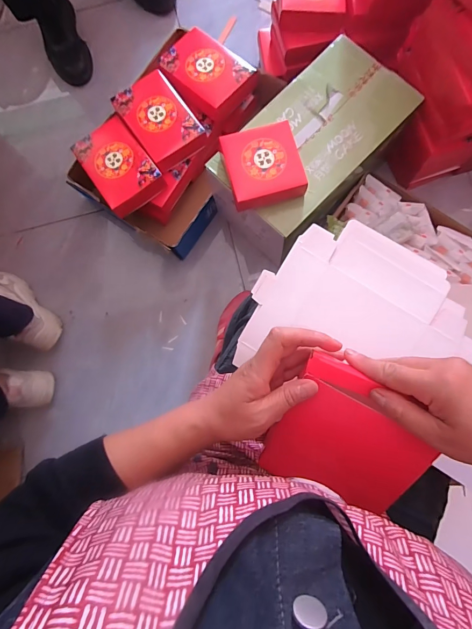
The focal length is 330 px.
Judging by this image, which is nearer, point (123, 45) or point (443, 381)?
point (443, 381)

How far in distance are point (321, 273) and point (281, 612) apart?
29.5 centimetres

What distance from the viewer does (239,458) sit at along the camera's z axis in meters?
0.36

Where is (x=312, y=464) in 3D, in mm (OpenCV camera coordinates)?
(78, 154, 337)

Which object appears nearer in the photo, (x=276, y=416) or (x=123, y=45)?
(x=276, y=416)

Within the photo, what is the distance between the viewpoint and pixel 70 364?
0.83 m

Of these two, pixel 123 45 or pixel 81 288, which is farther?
pixel 123 45

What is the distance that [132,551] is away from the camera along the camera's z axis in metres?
0.17

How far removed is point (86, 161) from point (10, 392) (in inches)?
21.08

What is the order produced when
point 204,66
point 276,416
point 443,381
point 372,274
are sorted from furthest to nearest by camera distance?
point 204,66 > point 372,274 > point 276,416 > point 443,381

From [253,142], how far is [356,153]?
7.98 inches

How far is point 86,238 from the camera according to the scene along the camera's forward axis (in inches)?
33.82

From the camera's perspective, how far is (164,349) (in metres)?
0.81

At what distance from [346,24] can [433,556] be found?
90.5 centimetres

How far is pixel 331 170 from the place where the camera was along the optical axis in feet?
2.06

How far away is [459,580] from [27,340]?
0.85m

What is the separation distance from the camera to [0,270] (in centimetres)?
89.5

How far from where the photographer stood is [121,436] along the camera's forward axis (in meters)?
0.31

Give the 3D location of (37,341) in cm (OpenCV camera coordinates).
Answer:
(-46.8, 6.5, 79.3)

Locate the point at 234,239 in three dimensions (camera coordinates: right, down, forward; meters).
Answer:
(-0.004, -0.189, 0.836)

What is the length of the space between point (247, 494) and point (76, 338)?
755 millimetres

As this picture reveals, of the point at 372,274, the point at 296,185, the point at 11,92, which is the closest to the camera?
the point at 372,274

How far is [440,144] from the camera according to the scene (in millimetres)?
651
